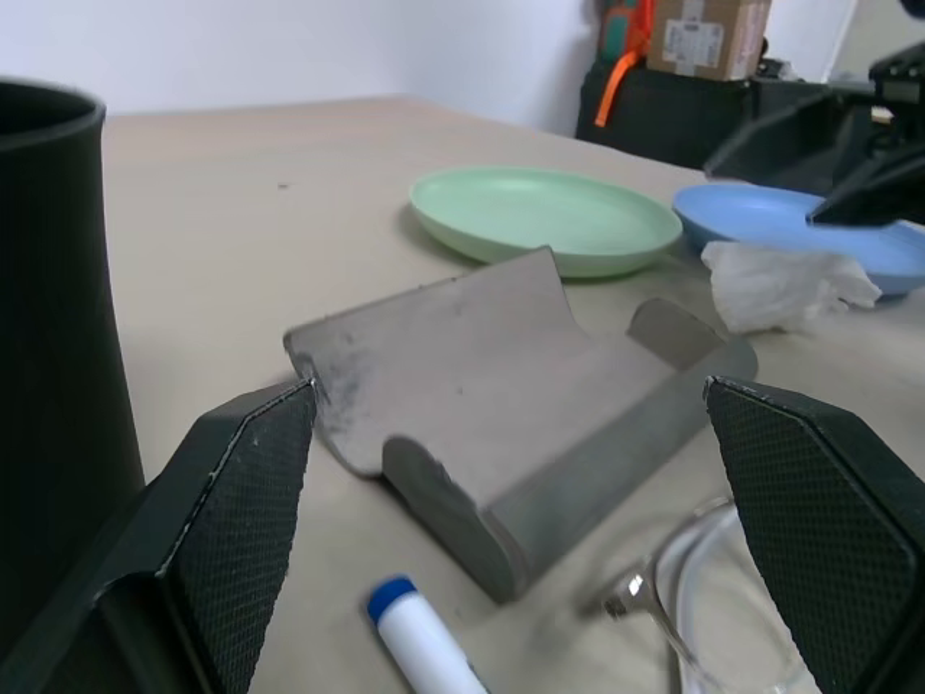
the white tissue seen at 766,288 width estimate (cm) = 4
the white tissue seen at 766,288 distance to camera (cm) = 30
